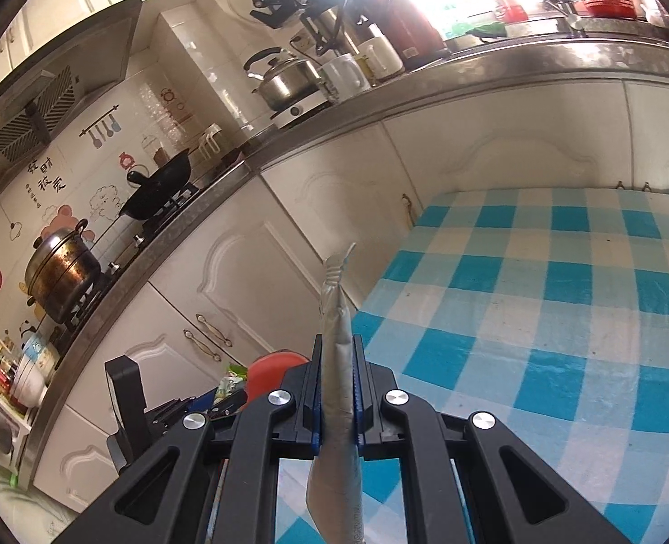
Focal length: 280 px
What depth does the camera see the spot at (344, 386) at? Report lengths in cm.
about 8.6 cm
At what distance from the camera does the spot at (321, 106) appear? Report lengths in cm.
about 72.7 cm
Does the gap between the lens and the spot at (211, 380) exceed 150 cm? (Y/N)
N
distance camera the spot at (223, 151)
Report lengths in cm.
about 95.8 cm
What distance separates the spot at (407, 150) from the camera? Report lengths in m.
about 0.433 m
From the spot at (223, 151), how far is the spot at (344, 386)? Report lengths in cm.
about 110.2 cm
